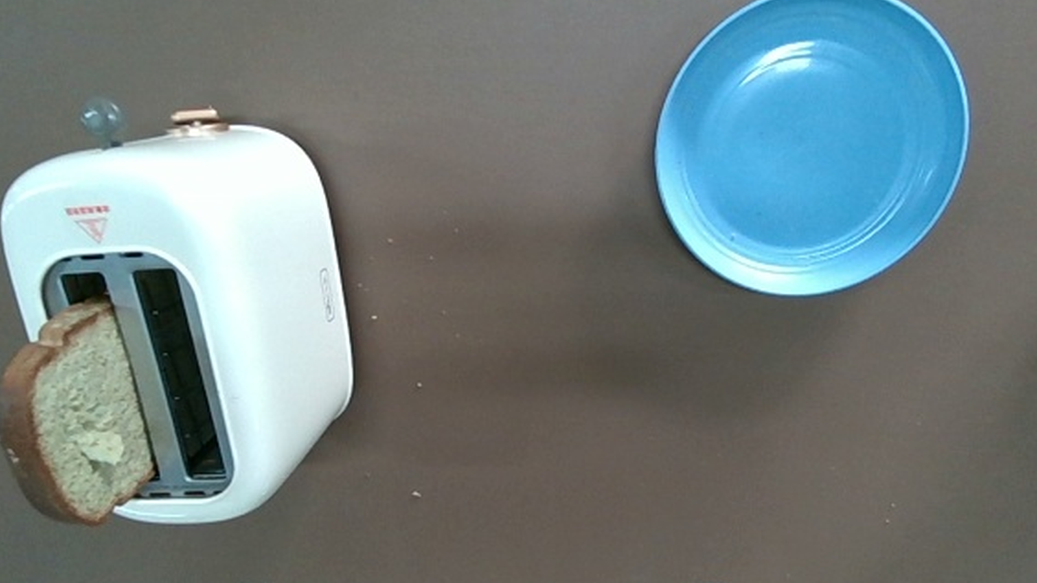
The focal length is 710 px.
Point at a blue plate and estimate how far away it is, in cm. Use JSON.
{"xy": [813, 125], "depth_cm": 47.6}
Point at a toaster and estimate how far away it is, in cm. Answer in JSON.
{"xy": [197, 227], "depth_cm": 36.7}
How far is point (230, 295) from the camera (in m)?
0.383
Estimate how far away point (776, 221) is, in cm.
49.7
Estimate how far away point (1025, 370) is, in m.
0.527
